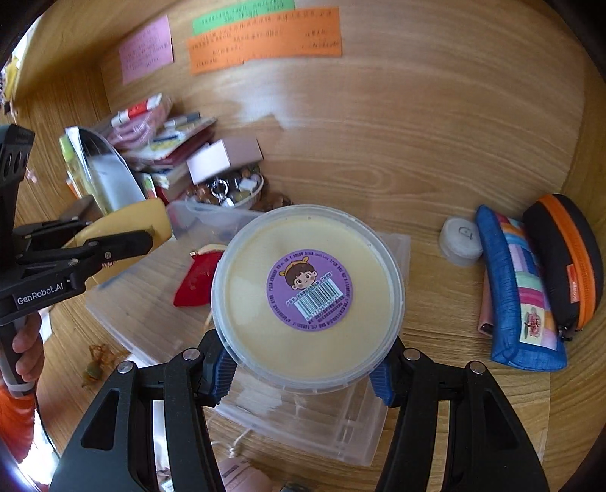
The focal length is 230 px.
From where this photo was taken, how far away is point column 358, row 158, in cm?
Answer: 26.7 cm.
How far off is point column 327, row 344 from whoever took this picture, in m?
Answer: 0.073 m.
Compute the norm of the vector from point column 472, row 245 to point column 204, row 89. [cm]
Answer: 41.4 cm.
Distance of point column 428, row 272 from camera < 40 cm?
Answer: Yes.
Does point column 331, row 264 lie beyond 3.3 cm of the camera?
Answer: Yes.
